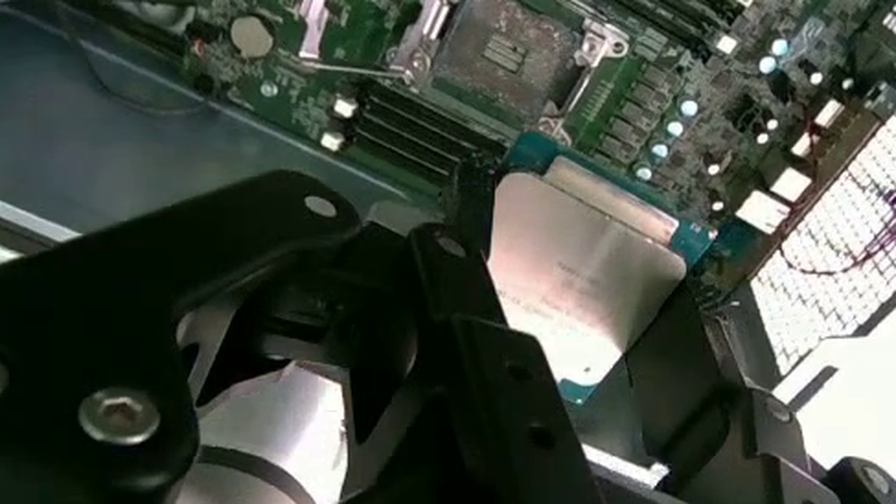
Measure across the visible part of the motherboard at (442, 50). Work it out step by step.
Real size ≈ 32.2 cm
Endpoints: (188, 50), (847, 50)
Apparent size = 847 - 188 = 659 px
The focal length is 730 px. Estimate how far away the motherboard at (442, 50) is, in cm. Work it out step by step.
Depth = focal length × real size / apparent size = 730 × 32.2 / 659 = 35.7 cm
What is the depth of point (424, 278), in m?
0.099
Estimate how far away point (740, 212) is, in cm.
36.5
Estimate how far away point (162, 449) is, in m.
0.062
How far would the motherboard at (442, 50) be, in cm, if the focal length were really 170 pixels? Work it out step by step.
Depth = focal length × real size / apparent size = 170 × 32.2 / 659 = 8.3 cm
